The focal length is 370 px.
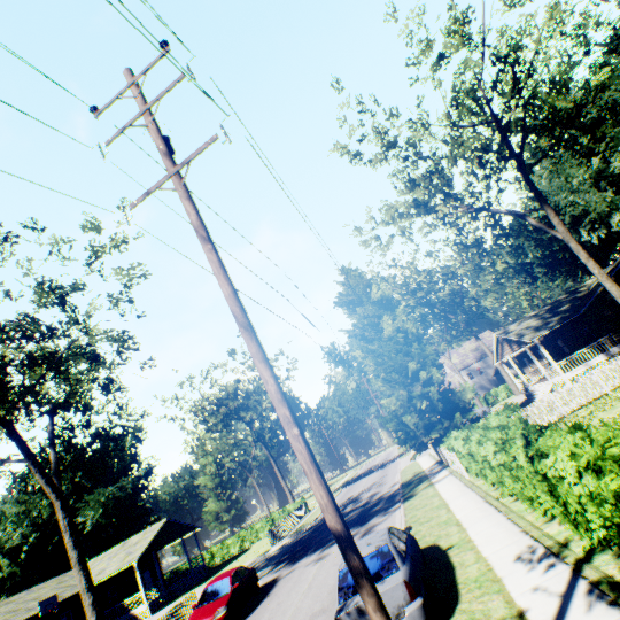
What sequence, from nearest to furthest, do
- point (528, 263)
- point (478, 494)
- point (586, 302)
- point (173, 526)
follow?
1. point (478, 494)
2. point (586, 302)
3. point (173, 526)
4. point (528, 263)

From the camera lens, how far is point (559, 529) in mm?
7973

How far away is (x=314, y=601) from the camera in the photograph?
12.3 metres

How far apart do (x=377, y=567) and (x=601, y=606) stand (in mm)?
3879

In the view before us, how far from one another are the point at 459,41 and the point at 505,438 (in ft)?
71.2

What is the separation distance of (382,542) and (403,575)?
1185mm

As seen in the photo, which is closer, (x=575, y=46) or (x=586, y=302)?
(x=575, y=46)

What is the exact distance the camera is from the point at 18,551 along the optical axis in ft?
143

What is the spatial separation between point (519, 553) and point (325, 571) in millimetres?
10081

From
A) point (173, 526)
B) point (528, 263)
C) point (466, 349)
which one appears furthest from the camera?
point (466, 349)

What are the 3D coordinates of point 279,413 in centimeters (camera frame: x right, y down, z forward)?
(-39, 137, 483)

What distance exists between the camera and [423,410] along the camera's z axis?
24629 millimetres

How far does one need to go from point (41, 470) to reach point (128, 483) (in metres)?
37.8

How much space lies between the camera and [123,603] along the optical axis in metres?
34.7

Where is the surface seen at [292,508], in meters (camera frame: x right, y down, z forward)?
(-2.02, 23.95, 44.02)

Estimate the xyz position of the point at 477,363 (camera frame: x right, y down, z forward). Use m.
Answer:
(30.38, 9.70, 65.17)

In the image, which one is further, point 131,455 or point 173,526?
point 131,455

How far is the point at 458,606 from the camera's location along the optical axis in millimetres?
7020

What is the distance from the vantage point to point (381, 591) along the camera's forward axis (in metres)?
6.83

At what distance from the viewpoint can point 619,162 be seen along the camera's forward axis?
32.1 m

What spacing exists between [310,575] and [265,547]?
2180cm

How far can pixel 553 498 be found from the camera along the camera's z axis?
24.0ft
